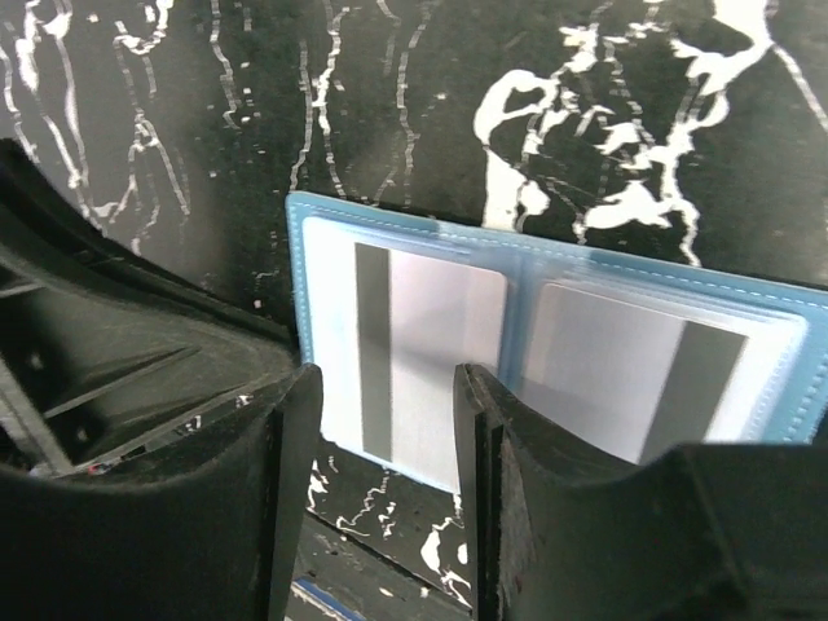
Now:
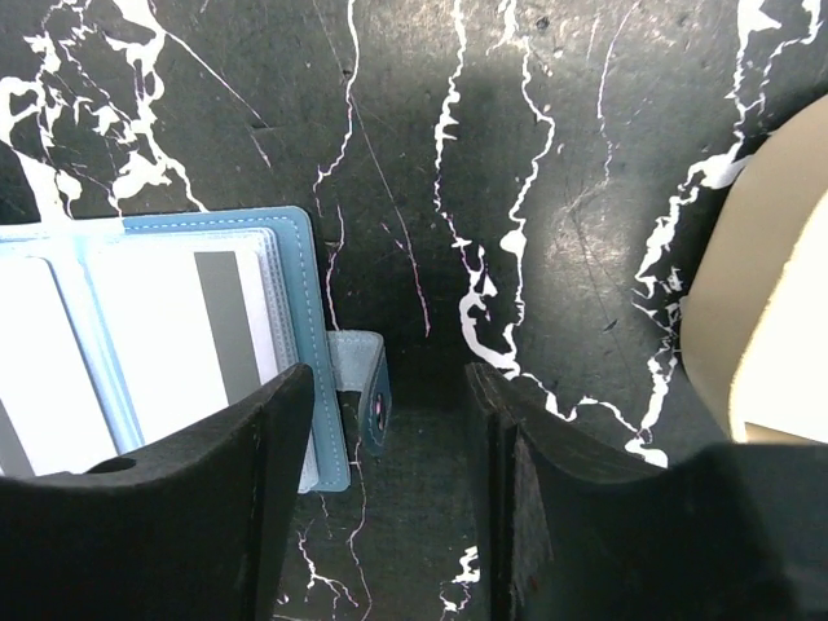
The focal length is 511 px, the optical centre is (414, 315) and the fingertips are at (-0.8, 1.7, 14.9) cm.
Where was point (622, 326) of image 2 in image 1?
out of view
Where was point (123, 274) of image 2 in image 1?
[564, 313]
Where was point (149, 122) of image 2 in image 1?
[679, 151]
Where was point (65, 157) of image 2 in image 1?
[544, 168]
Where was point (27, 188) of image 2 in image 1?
[483, 190]
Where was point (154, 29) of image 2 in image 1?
[755, 37]
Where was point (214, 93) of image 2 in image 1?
[799, 134]
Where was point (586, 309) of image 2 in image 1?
out of view
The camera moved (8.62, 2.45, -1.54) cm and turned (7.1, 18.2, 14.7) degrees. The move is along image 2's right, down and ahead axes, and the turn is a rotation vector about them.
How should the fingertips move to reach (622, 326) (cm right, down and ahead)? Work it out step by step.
Match in image 1: out of view, so can't triangulate
Depth ≈ 15.2 cm
Right of the camera = (x - centre x) * depth / focal length = (622 - 414) * 15.2 / 511 = 6.2 cm
Down from the camera = (y - centre y) * depth / focal length = (326 - 315) * 15.2 / 511 = 0.3 cm
From the fingertips = (right, down, depth) - fingertips = (6.2, 0.3, 15.2) - (-0.8, 1.7, 14.9) = (7.0, -1.4, 0.3) cm
If I closed now, would that point be between the fingertips? no
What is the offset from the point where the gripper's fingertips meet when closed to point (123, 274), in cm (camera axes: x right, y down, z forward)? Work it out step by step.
Match in image 1: (564, 313)
Lens distortion: small
With the camera's turn undone = (564, 313) rotated by (-7.1, -18.2, -14.7) degrees = (402, 359)
Parallax in x = 402 - 123 = 279 px
Pixels from centre = 402 - 414 = -12 px
Depth = (focal length * move right - pixels from centre * move ahead) / parallax = (511 * 8.62 - (-12) * (-1.54)) / 279 = (4404.82 - 18.48) / 279 = 4386.34 / 279 = 15.7 cm
Right of the camera ≈ -9.1 cm
Down from the camera ≈ -1.3 cm
From the fingertips = (right, down, depth) - fingertips = (-9.1, -1.3, 15.7) - (-0.8, 1.7, 14.9) = (-8.3, -3.0, 0.8) cm
If I closed now, would that point be between the fingertips? no
